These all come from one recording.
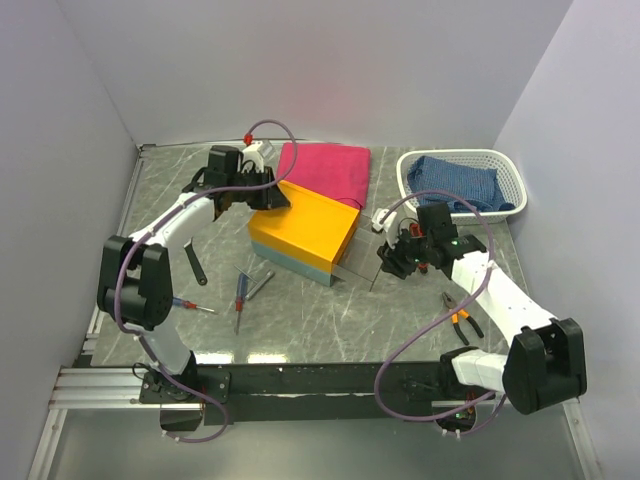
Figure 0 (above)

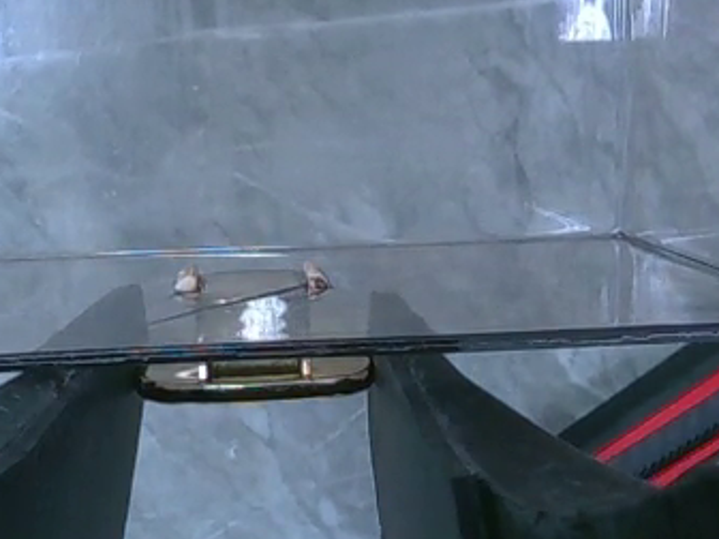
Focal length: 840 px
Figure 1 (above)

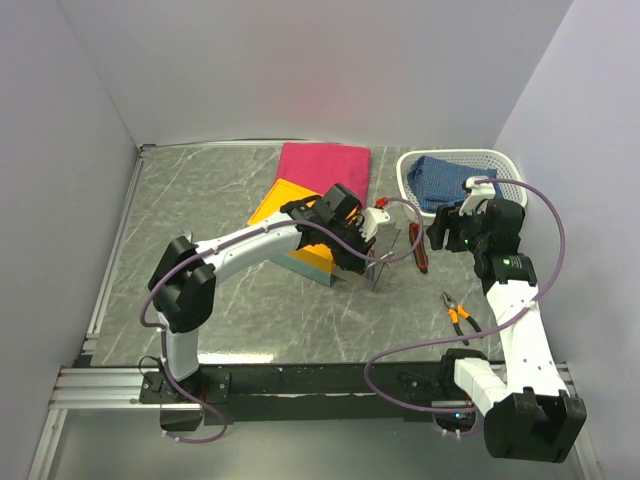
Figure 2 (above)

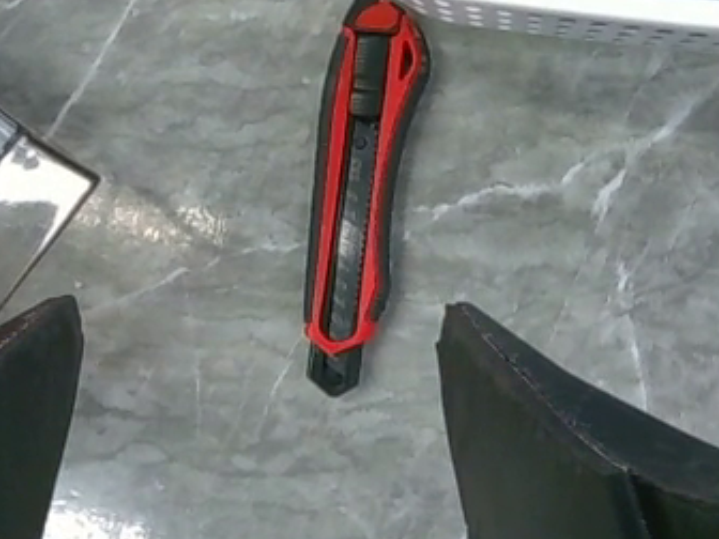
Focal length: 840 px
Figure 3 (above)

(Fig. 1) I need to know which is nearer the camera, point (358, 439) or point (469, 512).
point (469, 512)
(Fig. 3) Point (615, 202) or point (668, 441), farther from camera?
point (615, 202)
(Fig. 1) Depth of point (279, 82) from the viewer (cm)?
roughly 24.1 centimetres
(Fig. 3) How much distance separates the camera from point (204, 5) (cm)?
roughly 35.6 centimetres
